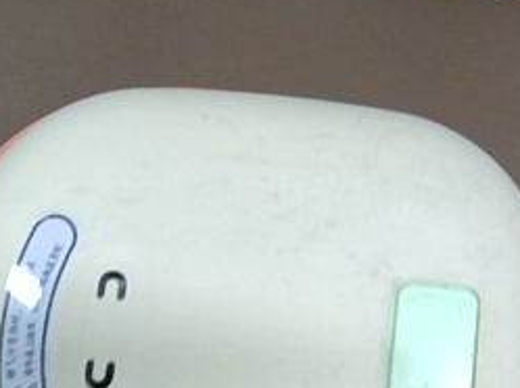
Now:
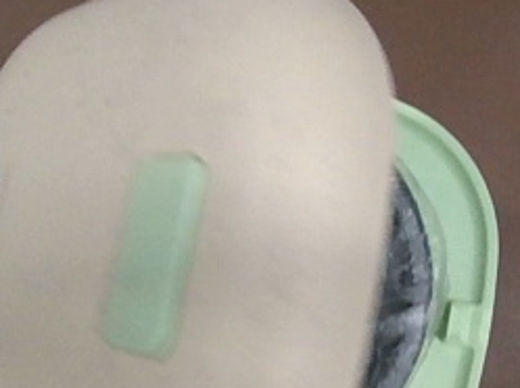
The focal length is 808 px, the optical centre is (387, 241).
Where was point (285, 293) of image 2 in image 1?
moved
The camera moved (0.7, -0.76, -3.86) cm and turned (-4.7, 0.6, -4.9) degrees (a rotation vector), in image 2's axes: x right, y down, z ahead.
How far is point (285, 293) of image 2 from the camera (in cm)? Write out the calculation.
Same point in image 1: it moved, so can't triangulate
Estimated depth ~ 15.4 cm
